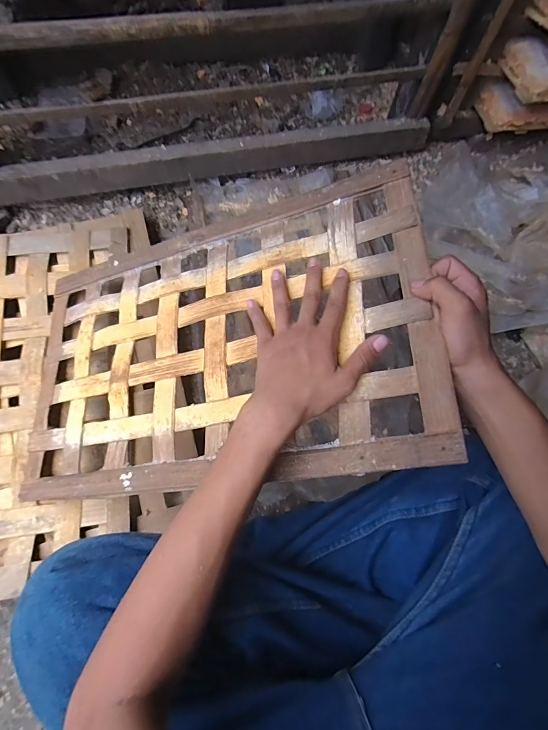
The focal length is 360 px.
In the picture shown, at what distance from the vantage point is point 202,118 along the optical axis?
0.78 m

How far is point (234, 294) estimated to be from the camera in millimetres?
438

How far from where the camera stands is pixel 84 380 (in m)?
0.49

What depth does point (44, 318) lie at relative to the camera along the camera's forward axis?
0.58 m

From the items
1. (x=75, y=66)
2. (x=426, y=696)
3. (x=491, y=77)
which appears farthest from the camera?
(x=75, y=66)

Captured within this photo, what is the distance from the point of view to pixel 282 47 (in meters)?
0.86

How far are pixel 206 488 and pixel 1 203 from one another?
2.194ft

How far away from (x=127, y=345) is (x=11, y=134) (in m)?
0.60

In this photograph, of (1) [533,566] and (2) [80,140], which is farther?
(2) [80,140]

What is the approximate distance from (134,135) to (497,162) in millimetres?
767

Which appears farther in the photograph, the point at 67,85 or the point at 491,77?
the point at 67,85

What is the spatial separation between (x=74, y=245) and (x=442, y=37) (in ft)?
2.24

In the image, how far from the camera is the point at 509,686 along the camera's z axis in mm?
314

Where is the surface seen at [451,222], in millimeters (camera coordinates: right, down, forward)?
(333, -267, 683)

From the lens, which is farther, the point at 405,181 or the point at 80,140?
the point at 80,140

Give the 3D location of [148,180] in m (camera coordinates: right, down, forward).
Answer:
(-0.231, -0.341, 0.672)

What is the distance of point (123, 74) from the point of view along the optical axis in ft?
2.57

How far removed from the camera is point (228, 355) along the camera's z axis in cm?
41.8

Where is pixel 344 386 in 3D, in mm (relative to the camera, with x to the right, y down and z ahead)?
(65, 20, 336)

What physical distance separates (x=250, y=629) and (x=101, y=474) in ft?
0.78

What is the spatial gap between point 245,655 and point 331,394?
25.0 cm

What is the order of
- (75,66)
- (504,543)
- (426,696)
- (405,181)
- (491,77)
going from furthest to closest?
(75,66), (491,77), (405,181), (504,543), (426,696)

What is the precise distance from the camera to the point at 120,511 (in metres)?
0.48
